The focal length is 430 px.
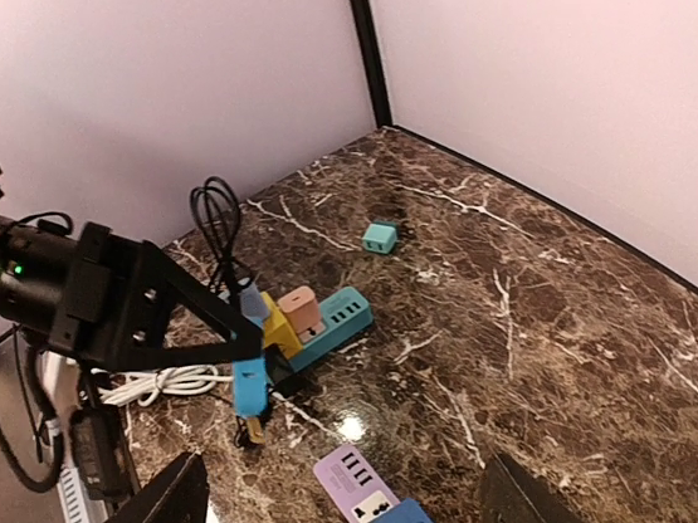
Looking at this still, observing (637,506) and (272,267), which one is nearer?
(637,506)

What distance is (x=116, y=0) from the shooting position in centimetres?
54.0

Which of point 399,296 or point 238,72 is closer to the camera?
point 399,296

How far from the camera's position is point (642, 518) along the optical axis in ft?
0.975

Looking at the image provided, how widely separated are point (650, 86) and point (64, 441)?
2.124ft

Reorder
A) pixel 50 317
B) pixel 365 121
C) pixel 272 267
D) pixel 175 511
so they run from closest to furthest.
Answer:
pixel 175 511 < pixel 50 317 < pixel 272 267 < pixel 365 121

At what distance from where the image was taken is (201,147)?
76.7 centimetres

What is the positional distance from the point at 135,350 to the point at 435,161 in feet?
2.243

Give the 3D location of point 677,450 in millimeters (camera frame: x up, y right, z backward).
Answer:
(-198, 344, -331)

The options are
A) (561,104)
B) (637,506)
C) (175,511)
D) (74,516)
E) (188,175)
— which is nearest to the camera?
(175,511)

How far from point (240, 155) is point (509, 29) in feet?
1.795

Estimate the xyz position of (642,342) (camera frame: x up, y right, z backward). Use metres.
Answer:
(-0.097, 0.352, -0.430)

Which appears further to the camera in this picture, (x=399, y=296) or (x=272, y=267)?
(x=272, y=267)

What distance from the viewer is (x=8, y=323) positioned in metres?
0.680

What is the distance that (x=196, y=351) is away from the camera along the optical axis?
0.211m

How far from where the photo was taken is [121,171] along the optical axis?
27.44 inches

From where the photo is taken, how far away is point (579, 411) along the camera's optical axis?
39.7cm

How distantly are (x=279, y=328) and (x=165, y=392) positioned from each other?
0.210 m

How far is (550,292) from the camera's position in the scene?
51.7cm

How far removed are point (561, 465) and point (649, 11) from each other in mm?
508

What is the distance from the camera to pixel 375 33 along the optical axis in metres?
0.818

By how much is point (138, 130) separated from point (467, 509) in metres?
0.749

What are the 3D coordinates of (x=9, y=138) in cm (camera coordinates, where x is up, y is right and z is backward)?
(20.4, -56.5, -54.4)
